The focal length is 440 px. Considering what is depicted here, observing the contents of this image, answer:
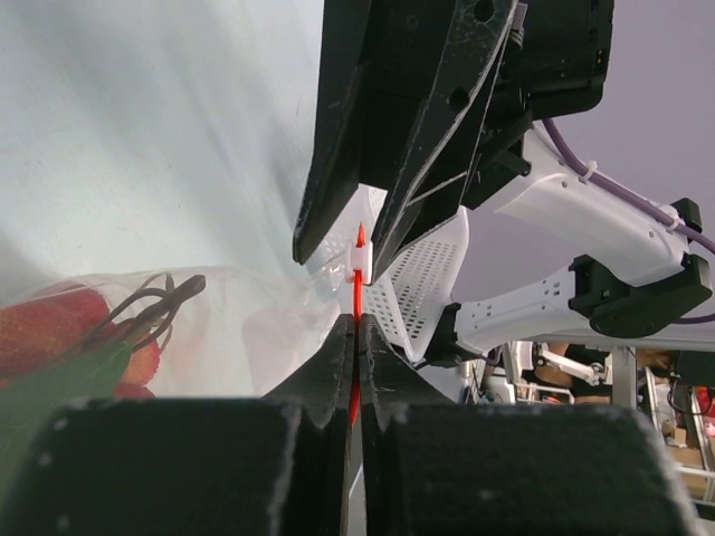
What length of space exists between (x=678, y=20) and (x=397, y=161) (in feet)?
2.09

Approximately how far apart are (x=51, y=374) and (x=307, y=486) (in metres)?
0.29

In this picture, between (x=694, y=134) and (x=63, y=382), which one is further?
(x=694, y=134)

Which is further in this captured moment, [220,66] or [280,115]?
[280,115]

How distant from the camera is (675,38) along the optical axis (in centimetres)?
59.8

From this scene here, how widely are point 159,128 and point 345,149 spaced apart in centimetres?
23.5

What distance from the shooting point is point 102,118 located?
1.022 ft

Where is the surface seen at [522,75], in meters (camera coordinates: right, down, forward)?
(0.091, -0.111, 0.244)

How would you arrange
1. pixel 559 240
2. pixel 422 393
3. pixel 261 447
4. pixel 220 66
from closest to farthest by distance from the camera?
pixel 261 447, pixel 422 393, pixel 220 66, pixel 559 240

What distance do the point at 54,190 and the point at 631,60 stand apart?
0.73 m

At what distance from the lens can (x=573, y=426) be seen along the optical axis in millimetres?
33

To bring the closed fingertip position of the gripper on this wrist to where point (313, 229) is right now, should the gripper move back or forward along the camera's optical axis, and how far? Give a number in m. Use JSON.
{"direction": "forward", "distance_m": 0.035}

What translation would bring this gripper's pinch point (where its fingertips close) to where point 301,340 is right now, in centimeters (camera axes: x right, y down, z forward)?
(-6.9, 6.3, 36.5)

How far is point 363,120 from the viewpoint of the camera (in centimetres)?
20.0

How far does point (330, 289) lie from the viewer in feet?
1.85

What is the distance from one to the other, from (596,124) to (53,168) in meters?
0.73

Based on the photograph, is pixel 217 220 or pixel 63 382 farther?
pixel 217 220

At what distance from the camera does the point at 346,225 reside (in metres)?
0.50

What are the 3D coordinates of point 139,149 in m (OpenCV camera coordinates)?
(-0.173, -0.095, 0.337)

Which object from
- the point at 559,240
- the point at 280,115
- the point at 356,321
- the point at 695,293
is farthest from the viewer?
the point at 559,240

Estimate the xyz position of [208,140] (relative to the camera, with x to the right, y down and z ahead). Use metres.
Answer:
(-0.140, -0.120, 0.398)

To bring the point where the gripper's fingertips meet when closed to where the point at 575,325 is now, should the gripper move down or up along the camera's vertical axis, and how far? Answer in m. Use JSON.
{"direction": "down", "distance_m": 0.043}

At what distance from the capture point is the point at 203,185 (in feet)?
1.29

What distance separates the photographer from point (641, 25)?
60.4 centimetres

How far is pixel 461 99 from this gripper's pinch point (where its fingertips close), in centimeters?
10.2

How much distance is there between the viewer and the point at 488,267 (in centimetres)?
94.6

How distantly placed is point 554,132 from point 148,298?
0.34m
